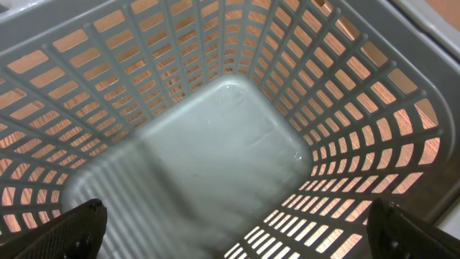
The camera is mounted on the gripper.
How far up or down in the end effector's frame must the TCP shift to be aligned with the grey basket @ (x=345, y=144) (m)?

0.076 down

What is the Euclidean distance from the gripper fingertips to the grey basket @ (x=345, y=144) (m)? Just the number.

0.254

